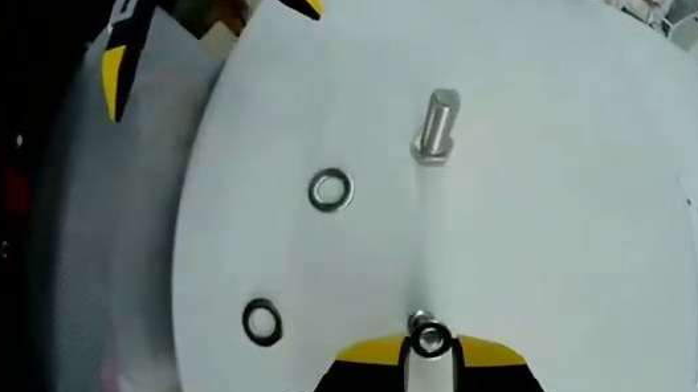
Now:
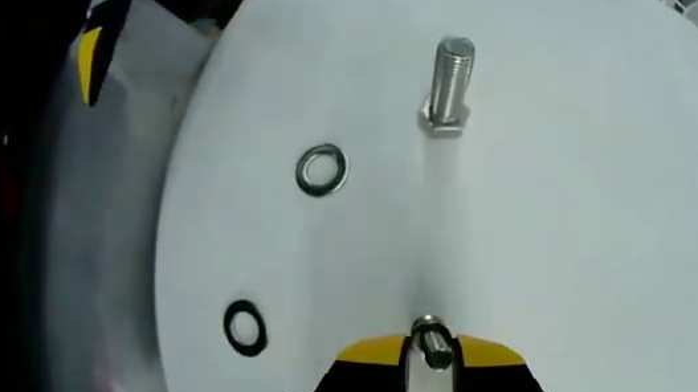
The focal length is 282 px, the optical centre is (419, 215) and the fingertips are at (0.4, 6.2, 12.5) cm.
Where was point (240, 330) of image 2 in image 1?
[257, 324]
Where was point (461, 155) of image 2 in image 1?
[446, 180]
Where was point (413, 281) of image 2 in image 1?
[410, 287]
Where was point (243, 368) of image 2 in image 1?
[259, 358]
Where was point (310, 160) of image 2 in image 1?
[320, 181]
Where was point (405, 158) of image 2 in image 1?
[401, 181]
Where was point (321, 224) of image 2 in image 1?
[329, 235]
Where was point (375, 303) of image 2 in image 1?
[376, 303]
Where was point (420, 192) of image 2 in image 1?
[414, 211]
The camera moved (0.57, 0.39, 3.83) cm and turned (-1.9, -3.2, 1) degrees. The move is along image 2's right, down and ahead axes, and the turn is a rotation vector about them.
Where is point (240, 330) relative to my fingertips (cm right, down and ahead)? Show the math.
Match in image 1: (257, 324)
Lens distortion: too large to triangulate
Estimated depth ≈ 14.0 cm
Right of the camera ≈ -11.3 cm
Down from the camera ≈ 7.2 cm
Offset = (right, down, depth) − fingertips = (-11.3, 7.2, 14.0) − (0.4, 6.2, 12.5) = (-11.7, 1.0, 1.5) cm
Would the fingertips close on that exact spot? no
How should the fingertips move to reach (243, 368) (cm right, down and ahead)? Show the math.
Match in image 1: (259, 358)
Lens distortion: too large to triangulate
Estimated depth ≈ 13.3 cm
Right of the camera ≈ -11.2 cm
Down from the camera ≈ 9.7 cm
Offset = (right, down, depth) − fingertips = (-11.2, 9.7, 13.3) − (0.4, 6.2, 12.5) = (-11.6, 3.5, 0.8) cm
Would the fingertips close on that exact spot? no
